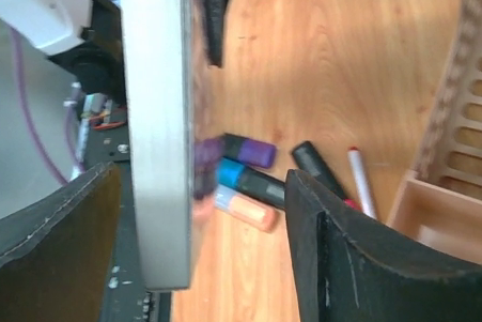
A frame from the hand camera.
- Moving your eyes upward from the bottom of the picture, which do you hit first: the purple-capped marker near 247,151 or the orange highlighter near 255,213?
= the orange highlighter
- Viewed upside down, would the purple-capped marker near 247,151 look higher in the photo than the orange highlighter near 255,213?
= no
